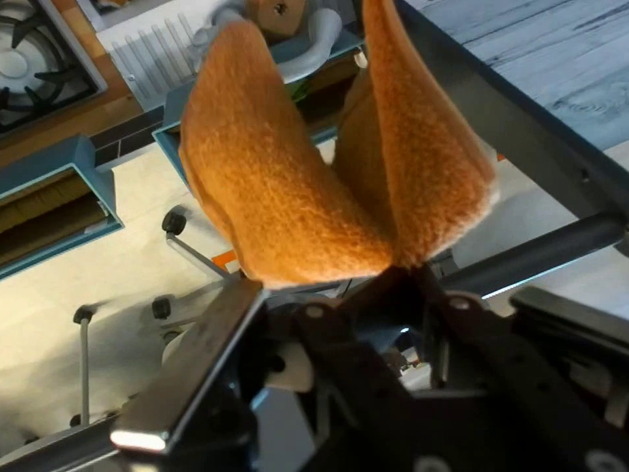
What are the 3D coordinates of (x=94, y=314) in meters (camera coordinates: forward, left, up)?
(1.558, 0.706, -0.253)

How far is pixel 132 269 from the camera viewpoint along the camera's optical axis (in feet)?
4.895

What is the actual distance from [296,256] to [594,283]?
2633 mm

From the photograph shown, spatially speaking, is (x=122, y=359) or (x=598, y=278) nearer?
(x=122, y=359)

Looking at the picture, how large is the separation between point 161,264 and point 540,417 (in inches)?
59.87

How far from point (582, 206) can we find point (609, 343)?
0.247 metres

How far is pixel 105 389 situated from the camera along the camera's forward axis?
70.39 inches

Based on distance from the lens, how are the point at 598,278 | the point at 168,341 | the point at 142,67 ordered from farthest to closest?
the point at 598,278 > the point at 168,341 > the point at 142,67

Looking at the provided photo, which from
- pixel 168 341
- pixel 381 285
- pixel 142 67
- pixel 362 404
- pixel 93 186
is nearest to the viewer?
pixel 362 404

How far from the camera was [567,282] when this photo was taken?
2.302m

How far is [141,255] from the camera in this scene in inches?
57.86

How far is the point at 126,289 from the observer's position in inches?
60.35

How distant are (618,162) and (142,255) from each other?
4.507ft

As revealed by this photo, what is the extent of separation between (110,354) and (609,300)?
2417 millimetres

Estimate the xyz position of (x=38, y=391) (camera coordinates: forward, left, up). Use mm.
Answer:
(1700, 962, -541)

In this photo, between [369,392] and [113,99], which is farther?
[113,99]

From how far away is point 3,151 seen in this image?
64.6 centimetres

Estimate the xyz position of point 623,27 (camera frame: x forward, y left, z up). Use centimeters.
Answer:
(41.8, -27.3, 18.4)

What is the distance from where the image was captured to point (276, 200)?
155mm

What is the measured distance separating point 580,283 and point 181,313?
6.203 ft

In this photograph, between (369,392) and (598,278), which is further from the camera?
(598,278)

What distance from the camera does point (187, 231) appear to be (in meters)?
1.451

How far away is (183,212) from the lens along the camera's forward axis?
1.413 metres
